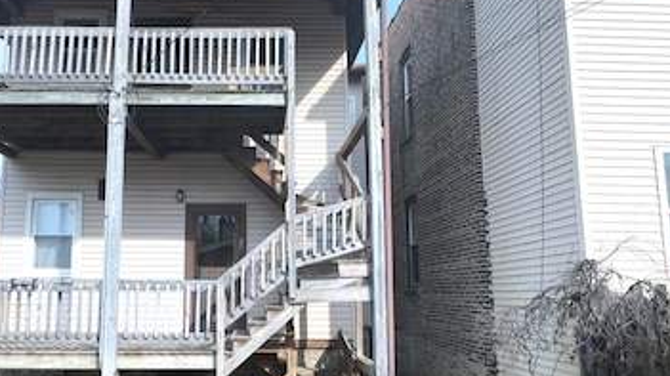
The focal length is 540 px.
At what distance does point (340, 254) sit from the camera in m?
7.80

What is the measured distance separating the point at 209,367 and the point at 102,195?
15.4 ft

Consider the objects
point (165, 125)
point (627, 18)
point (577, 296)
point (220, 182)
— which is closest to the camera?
point (577, 296)

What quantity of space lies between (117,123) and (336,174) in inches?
179

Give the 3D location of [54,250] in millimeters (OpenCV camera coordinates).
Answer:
(-5421, 1206, 9804)

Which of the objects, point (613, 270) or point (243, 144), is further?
point (243, 144)

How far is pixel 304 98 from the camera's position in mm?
10967

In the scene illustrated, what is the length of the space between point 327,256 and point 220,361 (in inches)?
81.7

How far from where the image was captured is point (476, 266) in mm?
9231

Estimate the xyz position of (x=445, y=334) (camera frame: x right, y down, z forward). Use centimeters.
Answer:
(205, 281, 1049)

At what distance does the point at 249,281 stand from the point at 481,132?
4.59m

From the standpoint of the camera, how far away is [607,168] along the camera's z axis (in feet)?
21.9

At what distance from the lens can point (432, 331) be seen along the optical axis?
36.9 ft

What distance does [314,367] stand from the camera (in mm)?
10069

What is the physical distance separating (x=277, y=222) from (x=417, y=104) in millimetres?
4436

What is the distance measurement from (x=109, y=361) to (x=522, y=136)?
21.1 feet

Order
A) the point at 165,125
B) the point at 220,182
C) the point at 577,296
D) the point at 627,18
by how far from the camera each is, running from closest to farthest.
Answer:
the point at 577,296 → the point at 627,18 → the point at 165,125 → the point at 220,182

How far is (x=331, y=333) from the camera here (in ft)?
33.9

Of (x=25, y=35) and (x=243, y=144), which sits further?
(x=243, y=144)

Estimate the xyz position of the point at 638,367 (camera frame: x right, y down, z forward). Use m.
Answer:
(2.73, 1.65, 5.23)

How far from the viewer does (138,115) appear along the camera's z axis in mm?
8385

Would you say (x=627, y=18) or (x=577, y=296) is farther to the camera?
(x=627, y=18)

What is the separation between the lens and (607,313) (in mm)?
5701
